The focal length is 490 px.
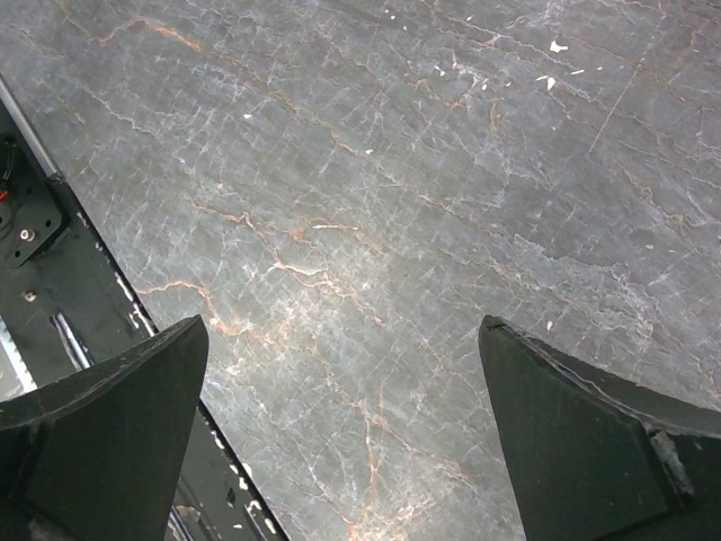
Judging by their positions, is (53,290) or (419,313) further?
(53,290)

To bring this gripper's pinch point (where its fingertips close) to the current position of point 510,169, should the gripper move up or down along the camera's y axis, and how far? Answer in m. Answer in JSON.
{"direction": "up", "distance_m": 0.083}

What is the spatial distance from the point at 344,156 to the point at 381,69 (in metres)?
0.069

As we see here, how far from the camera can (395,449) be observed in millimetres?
317

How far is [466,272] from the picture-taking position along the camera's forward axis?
320 mm

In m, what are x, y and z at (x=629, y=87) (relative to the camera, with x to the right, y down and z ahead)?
(0.169, -0.115, 0.309)

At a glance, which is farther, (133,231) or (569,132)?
(133,231)

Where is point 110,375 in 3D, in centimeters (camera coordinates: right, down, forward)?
(-4.9, 2.1, 9.4)

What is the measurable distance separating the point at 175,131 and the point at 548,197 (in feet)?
0.960

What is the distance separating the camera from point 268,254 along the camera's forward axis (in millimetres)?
359

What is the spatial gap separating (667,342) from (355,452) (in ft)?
0.663

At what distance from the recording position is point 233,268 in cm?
36.5

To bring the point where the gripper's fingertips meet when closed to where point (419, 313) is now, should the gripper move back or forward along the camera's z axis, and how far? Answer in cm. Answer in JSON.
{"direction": "forward", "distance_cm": 17.5}

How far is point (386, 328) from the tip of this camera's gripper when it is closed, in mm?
182

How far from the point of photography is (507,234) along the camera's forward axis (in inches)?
12.47

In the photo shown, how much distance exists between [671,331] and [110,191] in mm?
423

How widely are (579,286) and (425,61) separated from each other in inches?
7.37

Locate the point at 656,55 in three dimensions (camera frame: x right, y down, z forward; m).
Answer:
(0.185, -0.134, 0.308)

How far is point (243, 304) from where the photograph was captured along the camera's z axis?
0.359m

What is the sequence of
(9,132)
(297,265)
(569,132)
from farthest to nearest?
1. (9,132)
2. (297,265)
3. (569,132)

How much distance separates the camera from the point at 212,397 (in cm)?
35.6

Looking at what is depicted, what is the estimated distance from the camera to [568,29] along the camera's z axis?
324 millimetres

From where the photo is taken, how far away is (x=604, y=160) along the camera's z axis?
0.308 m

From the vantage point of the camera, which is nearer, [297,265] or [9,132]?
[297,265]

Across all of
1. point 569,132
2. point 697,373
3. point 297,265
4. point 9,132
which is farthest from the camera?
point 9,132

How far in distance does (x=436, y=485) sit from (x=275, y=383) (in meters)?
0.127

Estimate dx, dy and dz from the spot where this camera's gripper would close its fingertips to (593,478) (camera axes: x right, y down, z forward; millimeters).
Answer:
(45, 18, -67)
